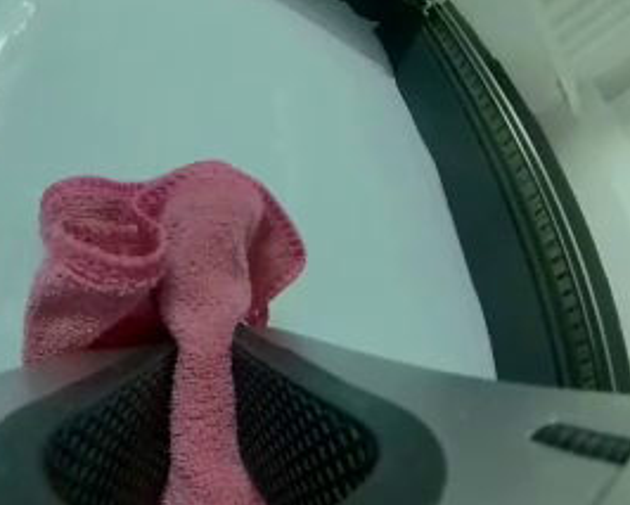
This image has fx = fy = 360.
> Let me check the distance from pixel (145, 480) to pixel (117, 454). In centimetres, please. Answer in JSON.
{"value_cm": 2.1}
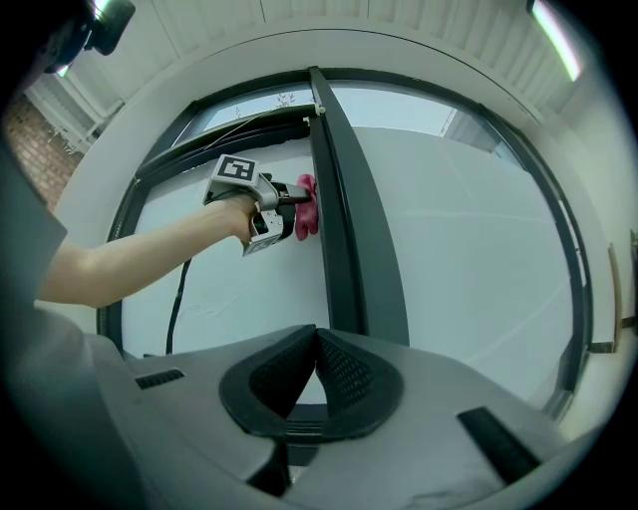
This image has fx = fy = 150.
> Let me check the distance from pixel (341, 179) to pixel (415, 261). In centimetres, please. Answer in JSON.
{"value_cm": 24.3}
